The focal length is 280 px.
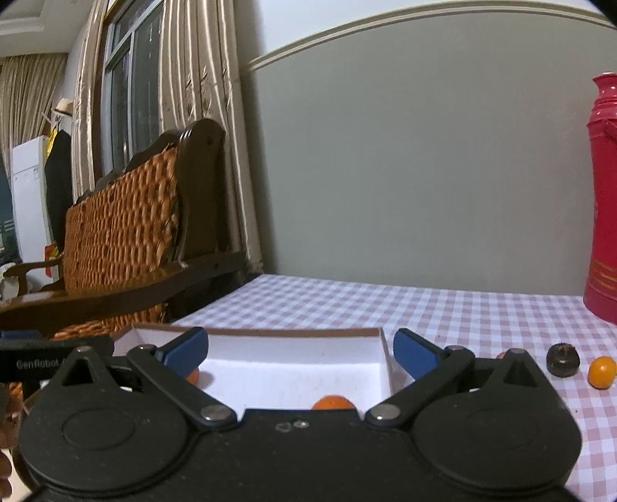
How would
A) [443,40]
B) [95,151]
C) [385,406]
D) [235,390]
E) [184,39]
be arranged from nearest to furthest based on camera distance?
[385,406] < [235,390] < [443,40] < [184,39] < [95,151]

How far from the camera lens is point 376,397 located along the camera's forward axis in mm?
240

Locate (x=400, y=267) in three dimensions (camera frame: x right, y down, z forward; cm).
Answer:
(19.7, 1.4, 54.5)

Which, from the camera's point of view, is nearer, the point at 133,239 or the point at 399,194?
the point at 399,194

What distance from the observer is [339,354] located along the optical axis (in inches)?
11.57

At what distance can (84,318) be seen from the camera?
35.6cm

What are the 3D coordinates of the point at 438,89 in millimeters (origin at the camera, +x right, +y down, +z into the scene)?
(249, -311, 409)

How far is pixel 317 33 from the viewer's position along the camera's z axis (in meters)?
0.494

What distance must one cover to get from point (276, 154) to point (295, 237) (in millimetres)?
205

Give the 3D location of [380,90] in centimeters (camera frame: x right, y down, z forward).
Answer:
(15.3, -32.9, 47.3)

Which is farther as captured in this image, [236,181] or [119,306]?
[236,181]

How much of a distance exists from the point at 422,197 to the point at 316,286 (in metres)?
0.264

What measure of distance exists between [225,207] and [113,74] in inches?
71.70

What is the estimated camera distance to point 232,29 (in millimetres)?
569

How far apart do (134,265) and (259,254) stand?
0.347 meters

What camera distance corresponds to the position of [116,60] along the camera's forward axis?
1320 mm

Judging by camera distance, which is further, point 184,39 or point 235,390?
point 184,39

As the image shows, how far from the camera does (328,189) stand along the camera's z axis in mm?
595

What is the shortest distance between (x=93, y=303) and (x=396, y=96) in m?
0.645

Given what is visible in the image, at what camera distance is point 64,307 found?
324mm

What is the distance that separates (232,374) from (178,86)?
78.1cm

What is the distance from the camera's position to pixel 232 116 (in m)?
0.624

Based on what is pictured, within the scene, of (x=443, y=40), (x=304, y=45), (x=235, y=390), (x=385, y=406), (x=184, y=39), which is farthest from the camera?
(x=184, y=39)
